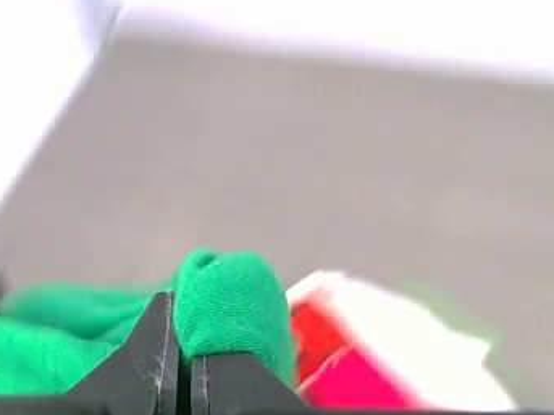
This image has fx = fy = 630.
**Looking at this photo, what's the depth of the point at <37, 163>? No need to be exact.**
893 mm

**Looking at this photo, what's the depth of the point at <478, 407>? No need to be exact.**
595 mm

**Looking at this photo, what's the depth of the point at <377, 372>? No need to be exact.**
601 mm

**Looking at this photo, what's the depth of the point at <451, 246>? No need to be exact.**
705 mm

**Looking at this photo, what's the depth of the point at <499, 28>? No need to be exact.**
772 mm

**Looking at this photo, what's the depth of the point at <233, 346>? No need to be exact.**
108 mm

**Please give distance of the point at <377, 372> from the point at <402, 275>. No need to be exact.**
131 mm

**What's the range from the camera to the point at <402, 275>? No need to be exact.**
695 mm

